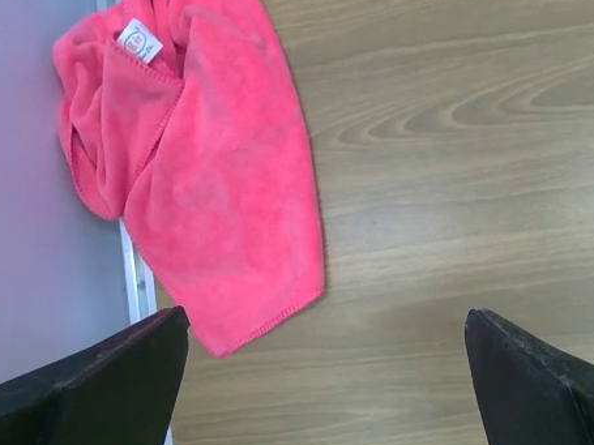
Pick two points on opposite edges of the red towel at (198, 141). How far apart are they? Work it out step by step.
Actual span: about 19.3 cm
Opposite edges: (75, 181), (300, 109)
Apparent span = sqrt((300 - 75)^2 + (181 - 109)^2) = 236 px
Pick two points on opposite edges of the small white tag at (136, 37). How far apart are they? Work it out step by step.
Actual span: about 3.0 cm
Opposite edges: (124, 28), (156, 53)
Apparent span = sqrt((156 - 124)^2 + (53 - 28)^2) = 41 px
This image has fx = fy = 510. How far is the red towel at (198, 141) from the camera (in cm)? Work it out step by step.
Distance = focal length * actual span / apparent span = 510 * 19.3 / 236 = 41.7 cm
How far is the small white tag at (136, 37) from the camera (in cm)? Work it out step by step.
Distance = focal length * actual span / apparent span = 510 * 3.0 / 41 = 37.3 cm
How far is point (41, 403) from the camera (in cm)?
8.1
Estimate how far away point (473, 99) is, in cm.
37.5
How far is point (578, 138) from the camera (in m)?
0.36
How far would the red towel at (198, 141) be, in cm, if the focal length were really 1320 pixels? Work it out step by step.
Distance = focal length * actual span / apparent span = 1320 * 19.3 / 236 = 107.9 cm
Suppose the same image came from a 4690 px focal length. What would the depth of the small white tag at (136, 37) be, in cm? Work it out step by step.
Distance = focal length * actual span / apparent span = 4690 * 3.0 / 41 = 343.2 cm
